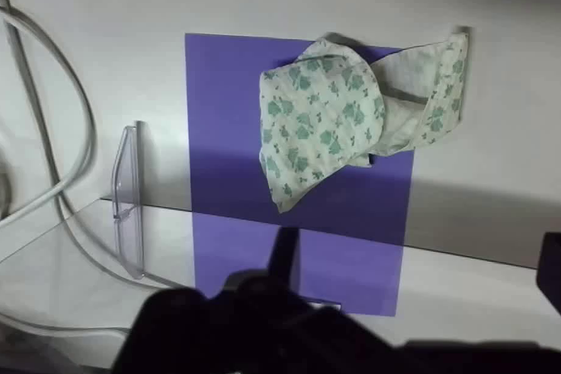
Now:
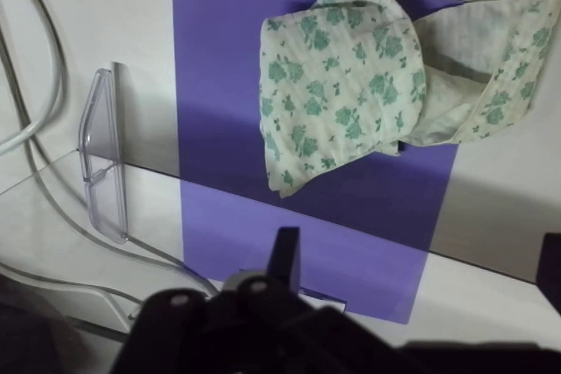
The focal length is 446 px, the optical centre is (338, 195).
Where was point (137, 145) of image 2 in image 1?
[154, 188]
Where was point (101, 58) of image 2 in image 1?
[126, 119]
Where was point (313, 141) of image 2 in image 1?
[305, 160]
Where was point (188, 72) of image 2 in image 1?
[198, 121]
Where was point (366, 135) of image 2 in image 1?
[345, 150]
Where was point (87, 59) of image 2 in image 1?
[113, 121]
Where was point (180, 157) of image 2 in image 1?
[192, 193]
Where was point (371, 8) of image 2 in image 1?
[337, 58]
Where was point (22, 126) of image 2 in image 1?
[53, 184]
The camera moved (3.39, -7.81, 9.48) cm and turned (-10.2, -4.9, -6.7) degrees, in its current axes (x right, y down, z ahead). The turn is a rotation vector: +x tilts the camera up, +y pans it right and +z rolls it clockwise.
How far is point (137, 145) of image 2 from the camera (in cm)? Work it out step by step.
Same point in image 1: (154, 188)
Lens distortion: small
Without the rotation = (154, 188) rotated by (10.2, 4.9, 6.7) degrees = (200, 90)
Shift in x = 200 - 137 = 63 px
Pixels from centre = 200 - 338 = -138 px
Depth = (focal length × move right - pixels from centre × move ahead) / shift = (446 × 3.39 - (-138) × 9.48) / 63 = (1511.94 - (-1308.24)) / 63 = 2820.18 / 63 = 44.8 cm
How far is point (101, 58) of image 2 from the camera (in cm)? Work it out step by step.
Same point in image 1: (126, 119)
Lens distortion: small
Without the rotation = (126, 119) rotated by (10.2, 4.9, 6.7) degrees = (176, 15)
Shift in x = 176 - 101 = 75 px
Pixels from centre = 176 - 338 = -162 px
Depth = (focal length × move right - pixels from centre × move ahead) / shift = (446 × 3.39 - (-162) × 9.48) / 75 = (1511.94 - (-1535.76)) / 75 = 3047.7 / 75 = 40.6 cm
